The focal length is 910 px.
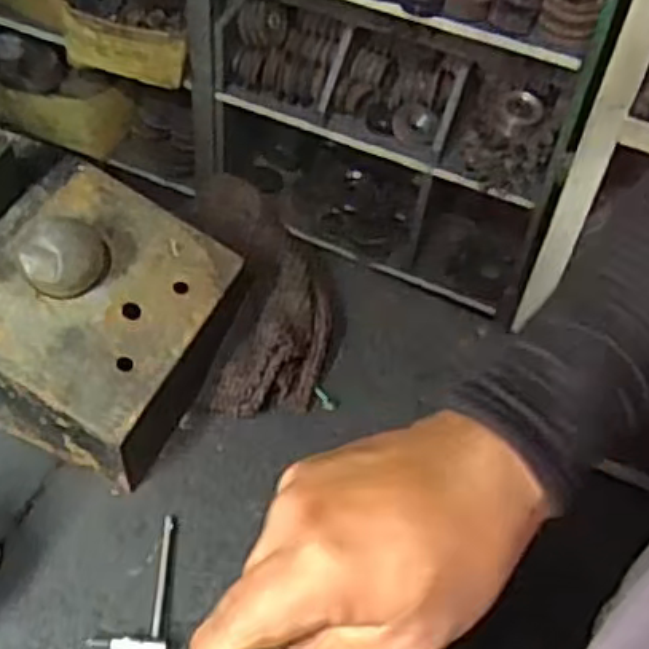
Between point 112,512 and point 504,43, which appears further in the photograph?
point 504,43

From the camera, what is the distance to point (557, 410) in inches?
15.24

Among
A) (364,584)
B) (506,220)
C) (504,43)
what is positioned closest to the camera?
(364,584)

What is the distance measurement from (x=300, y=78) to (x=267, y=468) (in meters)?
1.025

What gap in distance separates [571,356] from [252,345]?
1.181ft

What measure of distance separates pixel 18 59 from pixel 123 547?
4.438 feet

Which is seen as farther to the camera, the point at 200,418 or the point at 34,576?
the point at 200,418

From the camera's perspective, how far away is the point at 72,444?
643 millimetres

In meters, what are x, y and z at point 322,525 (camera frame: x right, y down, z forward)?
(-0.001, 0.074, 0.349)

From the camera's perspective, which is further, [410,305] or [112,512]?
[410,305]

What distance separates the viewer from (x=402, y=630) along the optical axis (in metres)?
0.358

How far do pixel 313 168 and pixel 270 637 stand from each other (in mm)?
1472

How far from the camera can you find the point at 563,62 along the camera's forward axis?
50.66 inches

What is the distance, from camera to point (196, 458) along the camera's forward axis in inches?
26.70

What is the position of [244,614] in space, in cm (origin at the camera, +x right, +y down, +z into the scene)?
(-3.1, 10.9, 35.4)

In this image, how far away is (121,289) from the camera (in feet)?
2.146

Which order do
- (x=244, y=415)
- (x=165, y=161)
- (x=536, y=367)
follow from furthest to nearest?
(x=165, y=161) → (x=244, y=415) → (x=536, y=367)

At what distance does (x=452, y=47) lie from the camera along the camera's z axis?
1.450 metres

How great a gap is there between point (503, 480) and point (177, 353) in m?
0.326

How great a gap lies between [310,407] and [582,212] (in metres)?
0.595

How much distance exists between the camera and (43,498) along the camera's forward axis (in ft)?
2.156

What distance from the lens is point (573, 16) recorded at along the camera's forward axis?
4.074 feet

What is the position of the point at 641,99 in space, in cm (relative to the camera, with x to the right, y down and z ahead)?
(35.6, -25.5, 103.6)
